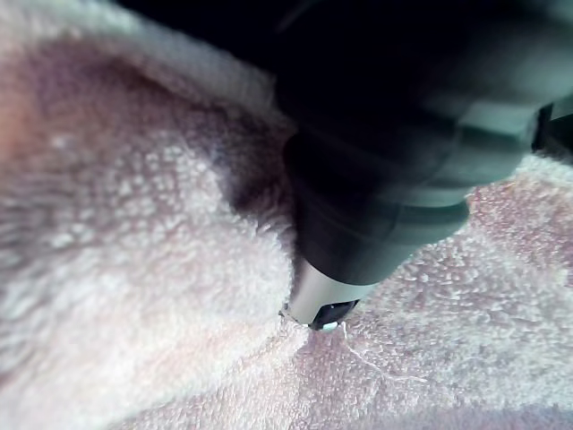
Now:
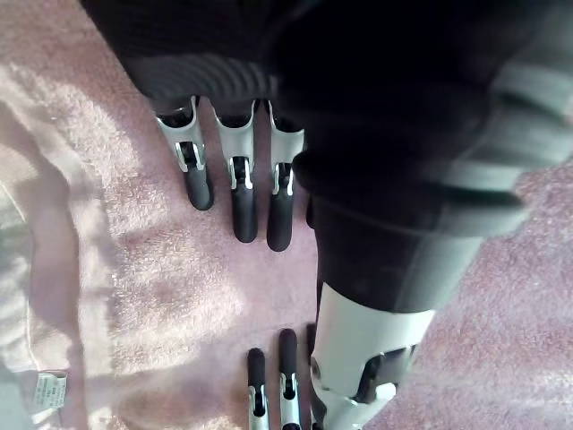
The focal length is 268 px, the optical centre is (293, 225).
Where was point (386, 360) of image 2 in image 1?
on the gripper
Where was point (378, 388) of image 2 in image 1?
on the gripper
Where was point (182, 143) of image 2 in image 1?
moved
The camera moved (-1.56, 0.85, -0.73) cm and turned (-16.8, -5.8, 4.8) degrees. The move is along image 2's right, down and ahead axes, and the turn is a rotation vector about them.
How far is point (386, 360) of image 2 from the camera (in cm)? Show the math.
Same point in image 1: it moves with the camera, so can't triangulate
Depth ≈ 7.6 cm
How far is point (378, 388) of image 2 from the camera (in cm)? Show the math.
Same point in image 1: it moves with the camera, so can't triangulate
Depth ≈ 8.0 cm
